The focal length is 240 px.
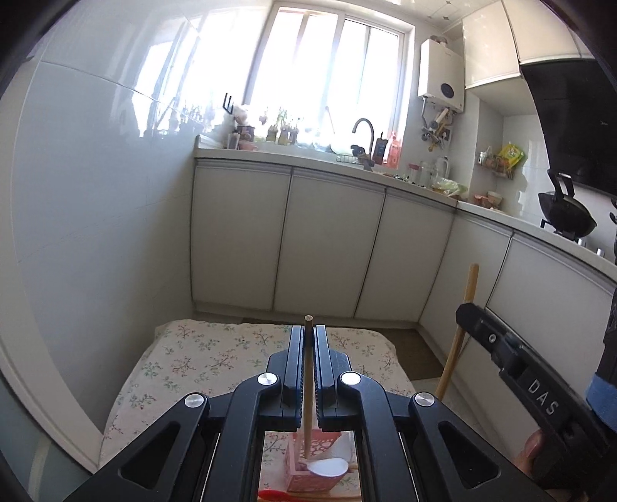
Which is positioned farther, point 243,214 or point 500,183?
point 500,183

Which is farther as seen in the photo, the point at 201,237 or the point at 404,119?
the point at 404,119

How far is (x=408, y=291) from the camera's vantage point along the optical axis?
1.153 meters

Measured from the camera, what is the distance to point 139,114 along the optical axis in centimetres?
36.4

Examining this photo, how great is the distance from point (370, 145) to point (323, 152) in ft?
0.971

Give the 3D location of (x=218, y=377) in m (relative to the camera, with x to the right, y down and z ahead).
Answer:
(-0.189, 0.217, 0.428)

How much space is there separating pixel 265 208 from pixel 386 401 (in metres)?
0.932

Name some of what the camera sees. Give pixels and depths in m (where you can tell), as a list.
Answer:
- sink tap [372,136]: 1.195 m
- red utensil [274,495]
- thin wooden chopstick [307,386]
- floral cloth [193,363]: 0.443 m
- white spoon [328,468]: 0.208 m
- pink patterned holder box [309,469]: 0.209 m

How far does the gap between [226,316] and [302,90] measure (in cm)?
152.2

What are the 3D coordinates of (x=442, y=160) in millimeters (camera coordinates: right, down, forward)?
(893, -745, 1292)

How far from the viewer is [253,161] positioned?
846 mm

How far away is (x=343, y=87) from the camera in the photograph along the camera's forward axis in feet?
4.266

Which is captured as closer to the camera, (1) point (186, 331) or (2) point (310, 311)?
(1) point (186, 331)

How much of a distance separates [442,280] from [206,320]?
1213 millimetres

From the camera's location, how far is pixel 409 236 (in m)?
1.033

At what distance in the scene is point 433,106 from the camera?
1.218 m

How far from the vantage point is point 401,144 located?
1362 mm

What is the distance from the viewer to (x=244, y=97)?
1.241m
